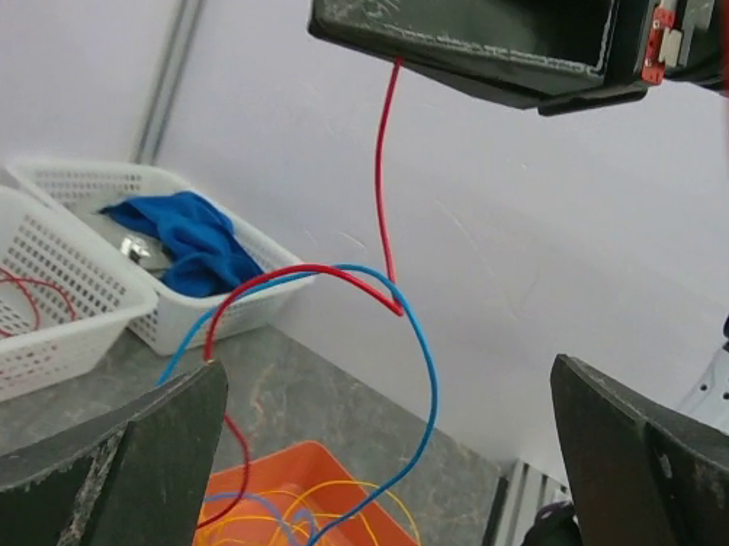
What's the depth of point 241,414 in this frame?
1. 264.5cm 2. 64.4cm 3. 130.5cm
2. 64.4cm

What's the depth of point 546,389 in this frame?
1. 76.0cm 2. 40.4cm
1. 76.0cm

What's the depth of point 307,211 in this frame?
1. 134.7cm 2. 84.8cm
2. 84.8cm

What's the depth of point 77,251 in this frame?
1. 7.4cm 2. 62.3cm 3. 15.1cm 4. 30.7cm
2. 62.3cm

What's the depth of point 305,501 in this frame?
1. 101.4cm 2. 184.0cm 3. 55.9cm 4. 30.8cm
3. 55.9cm

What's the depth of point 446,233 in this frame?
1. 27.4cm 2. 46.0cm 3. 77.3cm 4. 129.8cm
3. 77.3cm

